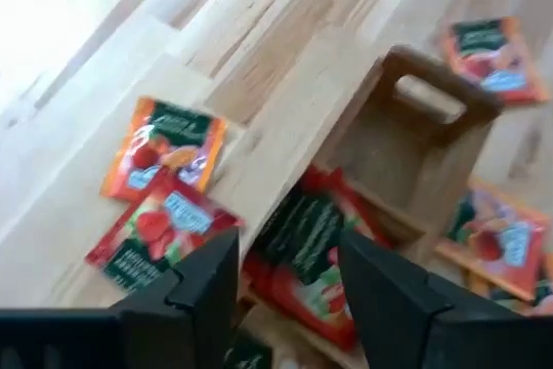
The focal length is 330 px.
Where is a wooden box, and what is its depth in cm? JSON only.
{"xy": [405, 148], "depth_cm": 22.4}
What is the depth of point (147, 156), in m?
0.224
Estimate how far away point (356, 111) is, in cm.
18.7
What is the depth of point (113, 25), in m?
0.261
